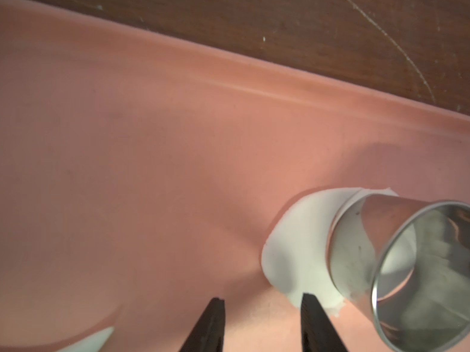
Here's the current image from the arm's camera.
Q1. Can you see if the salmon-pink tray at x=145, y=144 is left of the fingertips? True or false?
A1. true

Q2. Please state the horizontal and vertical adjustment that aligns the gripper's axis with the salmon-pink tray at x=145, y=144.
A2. Shift 4.9cm to the left and 6.2cm up.

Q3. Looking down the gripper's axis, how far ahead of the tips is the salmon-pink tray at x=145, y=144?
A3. Estimated 2.7cm.

